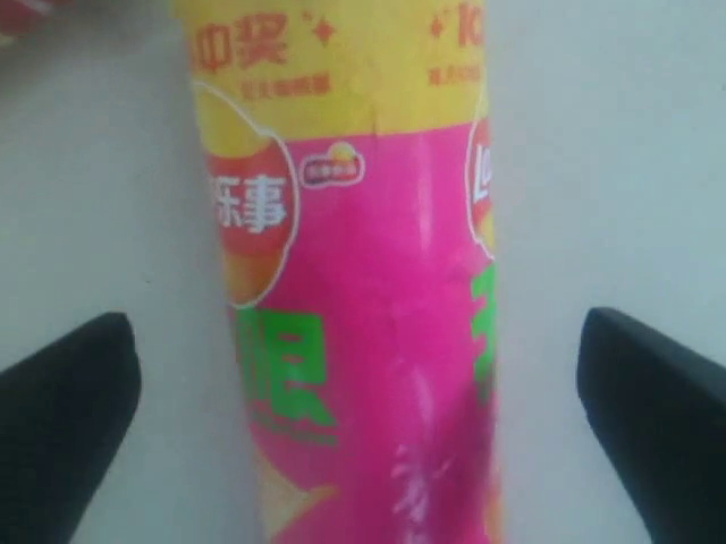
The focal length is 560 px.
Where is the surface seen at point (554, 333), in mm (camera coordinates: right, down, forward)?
(62, 28, 180)

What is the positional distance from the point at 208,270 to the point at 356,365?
3.06 inches

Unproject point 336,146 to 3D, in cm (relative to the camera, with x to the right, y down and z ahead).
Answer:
(-0.4, -1.8, 10.1)

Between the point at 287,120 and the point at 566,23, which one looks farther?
the point at 566,23

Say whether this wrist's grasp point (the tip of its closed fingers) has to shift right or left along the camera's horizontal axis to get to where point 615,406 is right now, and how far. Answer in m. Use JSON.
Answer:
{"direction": "right", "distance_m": 0.044}

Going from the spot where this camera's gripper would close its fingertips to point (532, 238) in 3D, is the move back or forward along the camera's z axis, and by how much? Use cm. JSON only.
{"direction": "forward", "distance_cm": 5.6}

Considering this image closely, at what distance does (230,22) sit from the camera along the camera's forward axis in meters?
0.10

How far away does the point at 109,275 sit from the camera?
0.554 ft

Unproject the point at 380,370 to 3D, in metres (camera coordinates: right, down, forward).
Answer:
(0.004, 0.024, 0.109)

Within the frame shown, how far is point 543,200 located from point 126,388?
12.8 centimetres

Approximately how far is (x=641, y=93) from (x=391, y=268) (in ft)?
0.37

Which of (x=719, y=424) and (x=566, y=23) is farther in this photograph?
(x=566, y=23)

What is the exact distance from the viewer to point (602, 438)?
3.94 inches

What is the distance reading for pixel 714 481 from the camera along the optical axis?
0.07 metres

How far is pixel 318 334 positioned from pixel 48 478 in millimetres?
49

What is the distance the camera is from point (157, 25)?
158 mm

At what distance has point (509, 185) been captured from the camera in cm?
17.2

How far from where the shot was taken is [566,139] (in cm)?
17.1

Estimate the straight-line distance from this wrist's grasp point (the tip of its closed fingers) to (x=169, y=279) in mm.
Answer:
81

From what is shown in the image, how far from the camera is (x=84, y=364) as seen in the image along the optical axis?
99 mm

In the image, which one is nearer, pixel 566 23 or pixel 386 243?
pixel 386 243

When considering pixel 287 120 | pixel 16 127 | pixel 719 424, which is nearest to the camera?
pixel 719 424

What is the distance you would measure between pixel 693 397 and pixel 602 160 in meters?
0.11

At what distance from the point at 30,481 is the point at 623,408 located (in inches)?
3.69

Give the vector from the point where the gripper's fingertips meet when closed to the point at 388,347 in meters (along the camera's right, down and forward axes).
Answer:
(0.004, -0.012, -0.011)

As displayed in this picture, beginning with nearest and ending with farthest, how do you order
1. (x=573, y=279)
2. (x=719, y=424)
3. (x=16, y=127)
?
(x=719, y=424) < (x=16, y=127) < (x=573, y=279)

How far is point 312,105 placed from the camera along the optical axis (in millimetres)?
100
